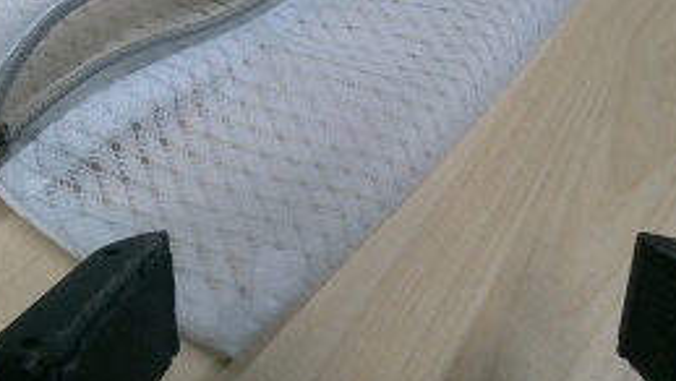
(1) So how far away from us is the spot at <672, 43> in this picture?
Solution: It's 18.1 centimeters away.
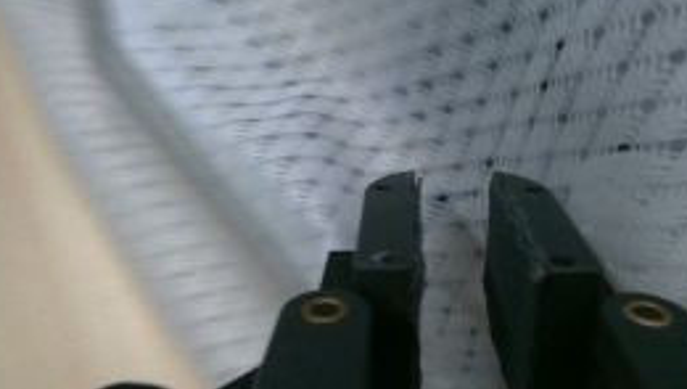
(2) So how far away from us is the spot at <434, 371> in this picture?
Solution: It's 11.2 centimeters away.
